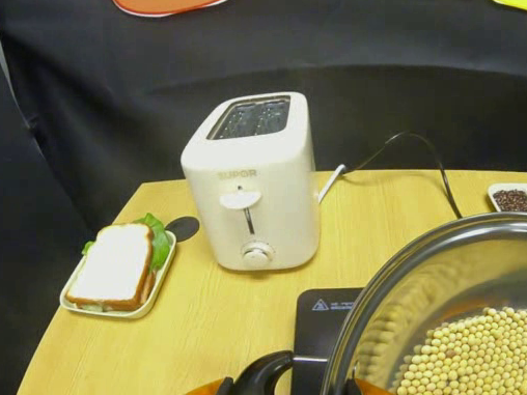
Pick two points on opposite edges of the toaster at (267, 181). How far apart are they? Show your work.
Actual span ~ 11.2 cm
Edges: (191, 190), (313, 177)
Span in pixels = sqrt((313 - 191)**2 + (190 - 177)**2) = 123 px
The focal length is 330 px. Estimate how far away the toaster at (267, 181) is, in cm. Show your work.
Distance from the camera = focal length * actual span / span in pixels = 330 * 11.2 / 123 = 30.0 cm
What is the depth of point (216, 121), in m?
0.334
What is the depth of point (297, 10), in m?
0.383
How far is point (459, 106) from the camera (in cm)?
48.3
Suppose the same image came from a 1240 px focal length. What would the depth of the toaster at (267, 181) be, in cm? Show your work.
Distance from the camera = focal length * actual span / span in pixels = 1240 * 11.2 / 123 = 112.9 cm
